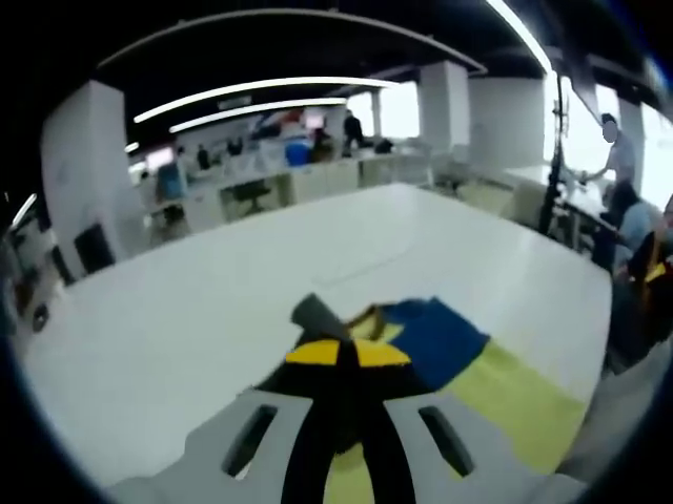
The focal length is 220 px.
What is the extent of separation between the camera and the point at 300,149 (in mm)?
2292

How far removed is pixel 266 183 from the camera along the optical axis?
3.085 meters

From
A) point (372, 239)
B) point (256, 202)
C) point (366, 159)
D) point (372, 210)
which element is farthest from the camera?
point (256, 202)

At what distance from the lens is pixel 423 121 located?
3998 mm

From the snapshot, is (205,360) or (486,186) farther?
(486,186)

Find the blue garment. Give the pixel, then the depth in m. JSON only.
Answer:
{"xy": [436, 334], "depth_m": 0.323}

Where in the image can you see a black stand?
(552,187)

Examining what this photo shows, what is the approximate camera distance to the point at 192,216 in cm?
184.4

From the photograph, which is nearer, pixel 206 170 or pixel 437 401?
pixel 437 401

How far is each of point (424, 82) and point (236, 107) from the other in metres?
4.931

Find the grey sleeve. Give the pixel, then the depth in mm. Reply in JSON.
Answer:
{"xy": [317, 313], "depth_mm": 134}

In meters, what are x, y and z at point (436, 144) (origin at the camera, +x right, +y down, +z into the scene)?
(1.878, -2.057, 3.953)

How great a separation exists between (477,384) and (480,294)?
21.4 centimetres

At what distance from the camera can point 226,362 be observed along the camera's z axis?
302 mm

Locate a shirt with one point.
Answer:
(522,403)

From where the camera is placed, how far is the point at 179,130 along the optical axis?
14.831ft

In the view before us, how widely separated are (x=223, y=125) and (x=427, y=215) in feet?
22.112

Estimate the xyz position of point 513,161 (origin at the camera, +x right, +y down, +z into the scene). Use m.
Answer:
(3.576, -1.783, 3.485)

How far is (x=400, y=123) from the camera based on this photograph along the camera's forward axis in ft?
16.541

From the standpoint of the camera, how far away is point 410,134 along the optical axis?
4.895m

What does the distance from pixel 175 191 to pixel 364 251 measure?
2115 millimetres
